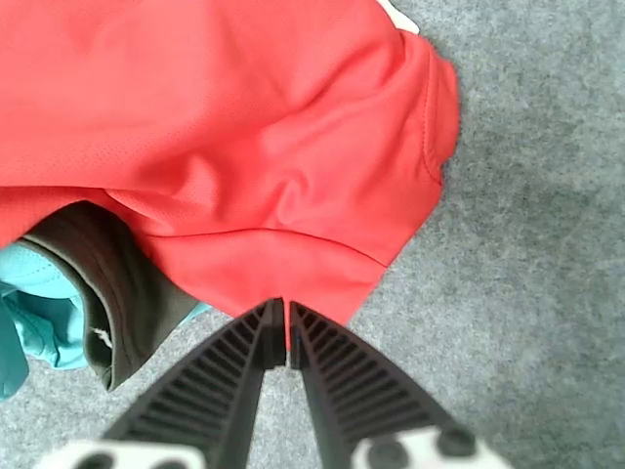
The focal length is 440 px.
How far would I have to move to get from the teal shirt at (39,313) to pixel (421,411) in a straight line?
Answer:
7.9 inches.
The dark shirt at (118,283): less than 10 inches from camera?
Answer:
Yes.
How far is the teal shirt at (39,313) from me, looking through this camera?
Answer:
8.6 inches.
Could you estimate how far pixel (571,25) is from the camera?
Answer:
8.0 inches.
Report the depth value at pixel (240,18).
Answer:
6.3 inches.
distance from camera to pixel (191,89)?
Answer:
5.9 inches.
For pixel (422,76) and pixel (299,342), how much farther from the camera is the first?
Answer:
2.7 inches.
